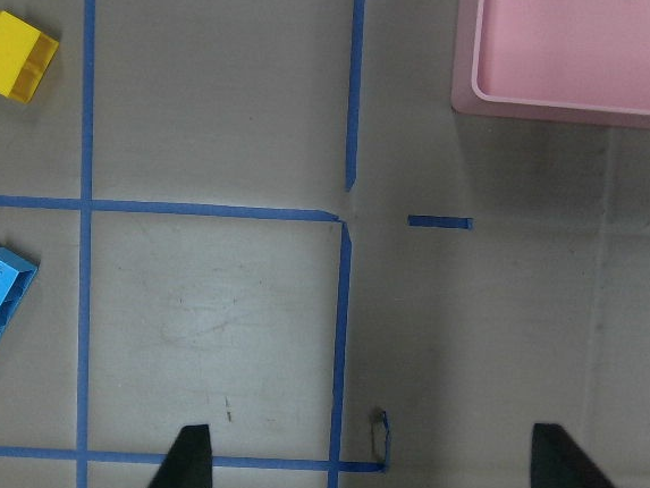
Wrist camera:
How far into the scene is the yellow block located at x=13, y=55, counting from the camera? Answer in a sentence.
The yellow block located at x=13, y=55 lies at roughly 44.2 centimeters from the camera.

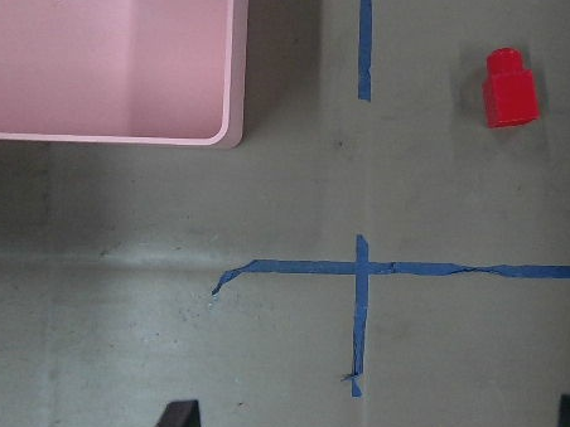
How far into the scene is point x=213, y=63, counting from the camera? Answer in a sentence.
Point x=213, y=63 lies at roughly 47.3 centimeters from the camera.

